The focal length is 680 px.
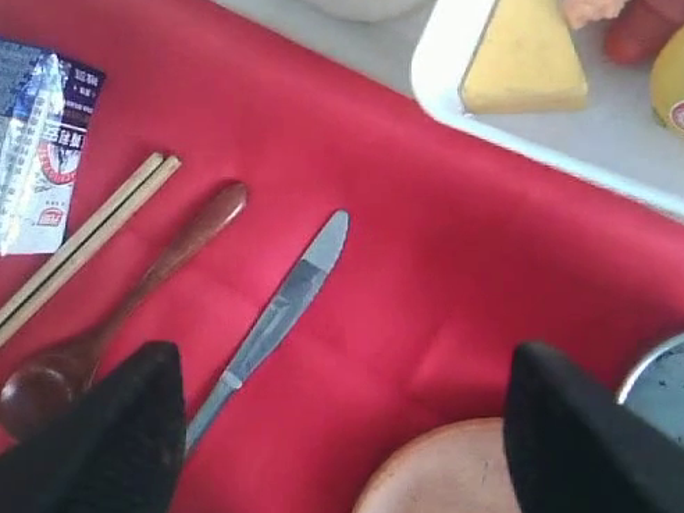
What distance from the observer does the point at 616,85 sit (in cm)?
29.6

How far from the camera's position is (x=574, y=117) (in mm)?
301

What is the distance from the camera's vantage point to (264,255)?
0.340 metres

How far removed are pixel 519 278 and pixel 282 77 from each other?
14.8cm

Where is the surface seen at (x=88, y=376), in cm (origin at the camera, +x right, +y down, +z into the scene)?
(-13.0, 6.1, 36.0)

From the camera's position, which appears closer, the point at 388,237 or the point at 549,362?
the point at 549,362

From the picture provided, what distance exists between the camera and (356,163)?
324 millimetres

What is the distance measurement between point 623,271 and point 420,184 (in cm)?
9.4

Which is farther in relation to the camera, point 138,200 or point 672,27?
point 138,200

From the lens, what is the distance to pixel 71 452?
0.271 ft

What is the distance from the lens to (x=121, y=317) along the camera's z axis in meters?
0.358

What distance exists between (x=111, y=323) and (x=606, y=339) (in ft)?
0.787

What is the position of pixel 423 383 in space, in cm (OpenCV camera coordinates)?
(3.7, 5.8, 32.0)

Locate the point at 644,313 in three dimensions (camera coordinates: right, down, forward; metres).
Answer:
(0.126, 0.023, 0.291)

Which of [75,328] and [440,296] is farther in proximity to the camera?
[75,328]

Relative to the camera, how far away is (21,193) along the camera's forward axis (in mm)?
328

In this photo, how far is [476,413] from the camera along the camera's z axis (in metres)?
0.313

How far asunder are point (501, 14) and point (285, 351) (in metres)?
0.183

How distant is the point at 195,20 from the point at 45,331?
183 millimetres

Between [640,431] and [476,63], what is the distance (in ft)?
0.711

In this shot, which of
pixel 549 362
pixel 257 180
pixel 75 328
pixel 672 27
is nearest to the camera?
pixel 549 362

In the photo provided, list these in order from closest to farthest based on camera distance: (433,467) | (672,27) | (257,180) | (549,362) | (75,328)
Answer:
(549,362) < (672,27) < (433,467) < (257,180) < (75,328)

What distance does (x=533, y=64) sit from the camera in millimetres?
273
